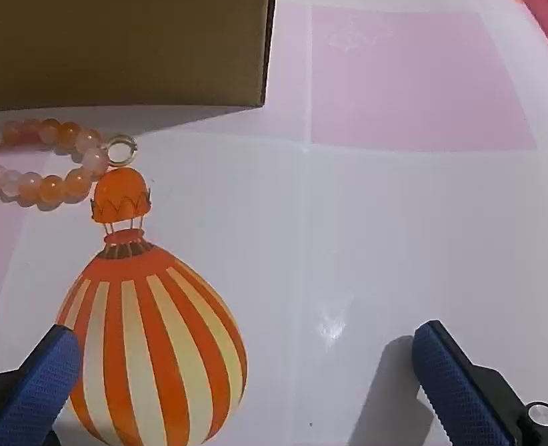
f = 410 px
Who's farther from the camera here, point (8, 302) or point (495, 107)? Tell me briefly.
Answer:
Point (495, 107), it's more distant.
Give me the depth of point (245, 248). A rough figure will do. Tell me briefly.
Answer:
The camera is 13 centimetres from point (245, 248).
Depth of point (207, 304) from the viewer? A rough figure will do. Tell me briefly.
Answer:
12 centimetres from the camera.
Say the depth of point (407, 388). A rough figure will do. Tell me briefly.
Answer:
Its depth is about 11 centimetres.
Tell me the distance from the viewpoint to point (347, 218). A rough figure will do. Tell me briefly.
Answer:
About 13 centimetres from the camera.
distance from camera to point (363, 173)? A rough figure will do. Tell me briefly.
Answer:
Estimated at 14 centimetres.
